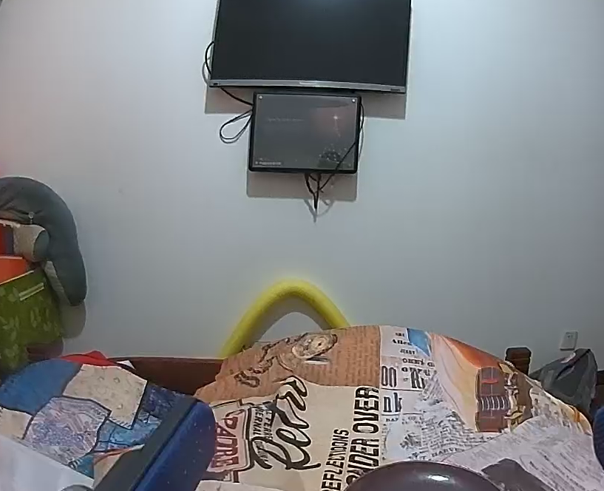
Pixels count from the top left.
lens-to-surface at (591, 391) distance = 1.45 metres
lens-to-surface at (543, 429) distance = 0.59 metres
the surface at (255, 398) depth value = 0.80 metres
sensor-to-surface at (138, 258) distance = 1.73 metres
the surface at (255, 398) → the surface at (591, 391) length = 1.41 metres
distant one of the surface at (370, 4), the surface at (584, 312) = the surface at (584, 312)
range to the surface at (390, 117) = 1.66 metres
